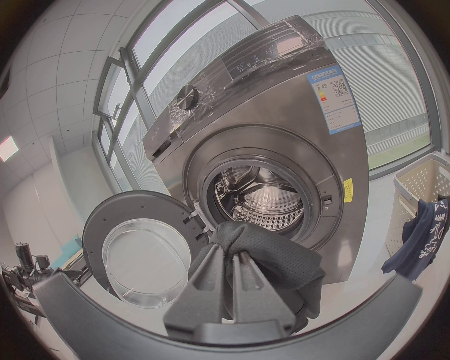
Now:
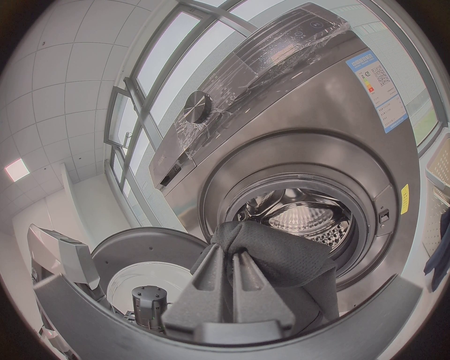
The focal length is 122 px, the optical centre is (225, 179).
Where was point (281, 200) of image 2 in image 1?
[255, 179]
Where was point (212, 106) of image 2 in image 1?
[198, 98]
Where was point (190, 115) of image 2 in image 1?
[182, 103]
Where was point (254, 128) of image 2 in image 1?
[227, 119]
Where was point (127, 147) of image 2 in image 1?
[116, 118]
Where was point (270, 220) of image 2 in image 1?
[245, 196]
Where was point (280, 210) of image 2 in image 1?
[254, 188]
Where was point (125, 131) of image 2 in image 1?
[115, 103]
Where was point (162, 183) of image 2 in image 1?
[153, 155]
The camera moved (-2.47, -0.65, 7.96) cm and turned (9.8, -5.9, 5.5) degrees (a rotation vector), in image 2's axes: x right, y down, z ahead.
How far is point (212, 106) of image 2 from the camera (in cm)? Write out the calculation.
Same point in image 1: (198, 98)
Lens distortion: too large to triangulate
Depth ≈ 18.2 cm
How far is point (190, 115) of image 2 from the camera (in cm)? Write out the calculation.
Same point in image 1: (182, 103)
Lens distortion: too large to triangulate
Depth ≈ 19.8 cm
